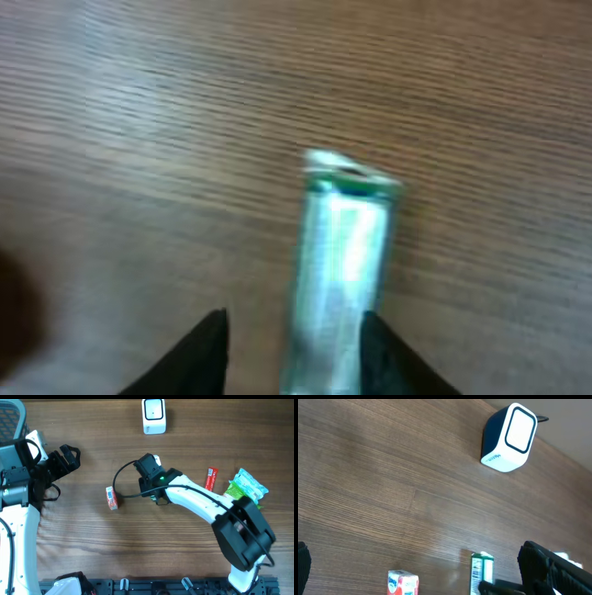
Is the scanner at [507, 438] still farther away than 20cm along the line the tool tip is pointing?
Yes.
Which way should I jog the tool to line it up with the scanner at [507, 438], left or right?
Right.
